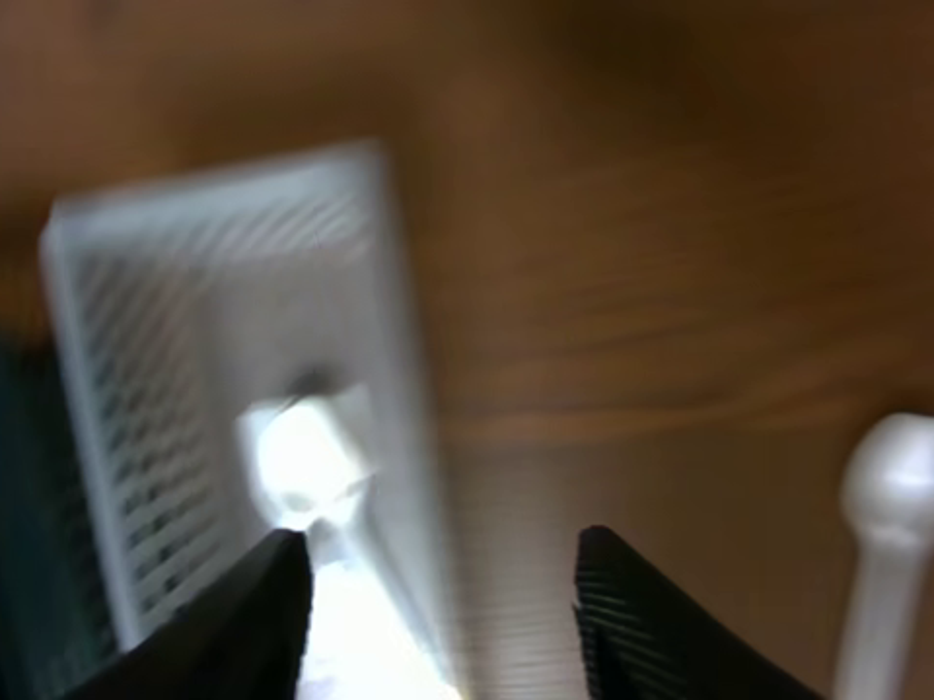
To keep clear of the white spoon @ <915, 479>, should the operator jog the gripper to the right or left, as seen in the camera image?
=> left
Would turning the camera right swing it toward or away from the white spoon @ <915, 479>?
=> toward
If only the left half of the picture were blacked out, would the white basket @ <224, 279> be mostly blacked out too?
=> yes
Of left or right, which half of the picture lacks the part of the white basket @ <224, 279>?
=> right
